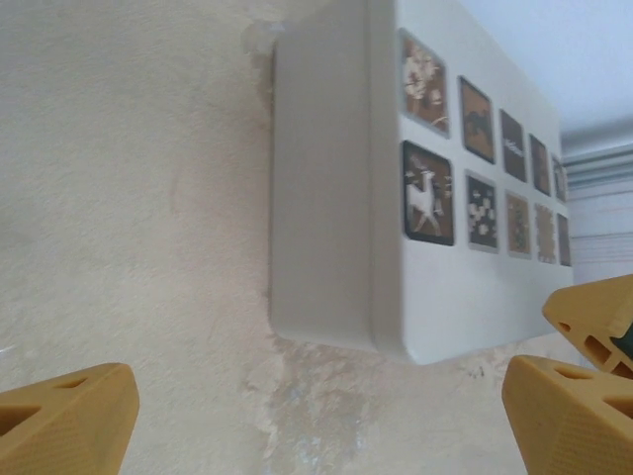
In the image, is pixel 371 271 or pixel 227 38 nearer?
pixel 371 271

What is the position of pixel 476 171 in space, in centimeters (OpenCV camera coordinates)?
(8.2, -3.2, 19.3)

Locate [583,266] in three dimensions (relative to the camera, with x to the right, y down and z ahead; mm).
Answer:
(487, 57, 686)

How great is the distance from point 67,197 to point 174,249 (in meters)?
0.04

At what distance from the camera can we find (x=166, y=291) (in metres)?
0.16

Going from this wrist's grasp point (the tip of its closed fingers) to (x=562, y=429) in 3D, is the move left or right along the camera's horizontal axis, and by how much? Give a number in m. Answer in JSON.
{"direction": "right", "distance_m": 0.047}

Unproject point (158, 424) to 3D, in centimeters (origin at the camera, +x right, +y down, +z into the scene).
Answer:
(-6.3, 7.7, 15.6)

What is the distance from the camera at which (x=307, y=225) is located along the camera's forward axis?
0.596 ft

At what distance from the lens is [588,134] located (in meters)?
0.71

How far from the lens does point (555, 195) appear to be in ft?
0.95

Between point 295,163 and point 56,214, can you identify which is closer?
point 56,214

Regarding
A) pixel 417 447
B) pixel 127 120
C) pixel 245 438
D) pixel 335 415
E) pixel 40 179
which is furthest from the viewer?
pixel 417 447

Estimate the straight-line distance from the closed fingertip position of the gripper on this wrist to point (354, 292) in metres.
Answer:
0.07

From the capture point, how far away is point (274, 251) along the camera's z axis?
20.1 cm

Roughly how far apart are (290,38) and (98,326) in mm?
169

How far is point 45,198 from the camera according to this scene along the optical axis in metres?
0.14

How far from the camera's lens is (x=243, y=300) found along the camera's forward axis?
7.50 inches

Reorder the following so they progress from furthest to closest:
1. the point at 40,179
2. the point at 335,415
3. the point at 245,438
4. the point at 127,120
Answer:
the point at 335,415, the point at 245,438, the point at 127,120, the point at 40,179

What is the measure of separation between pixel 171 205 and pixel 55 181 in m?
0.04

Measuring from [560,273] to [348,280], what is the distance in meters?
0.20

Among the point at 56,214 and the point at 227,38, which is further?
the point at 227,38

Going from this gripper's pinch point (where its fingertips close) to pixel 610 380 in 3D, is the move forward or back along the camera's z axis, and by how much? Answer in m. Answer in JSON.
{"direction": "back", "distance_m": 0.018}

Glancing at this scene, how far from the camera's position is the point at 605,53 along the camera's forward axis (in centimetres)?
50.9

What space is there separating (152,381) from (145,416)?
0.01 meters

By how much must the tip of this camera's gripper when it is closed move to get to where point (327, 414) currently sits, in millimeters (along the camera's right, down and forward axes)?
(8, 69, 128)

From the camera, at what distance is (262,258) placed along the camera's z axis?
0.659 ft

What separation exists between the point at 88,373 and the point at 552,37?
24.19 inches
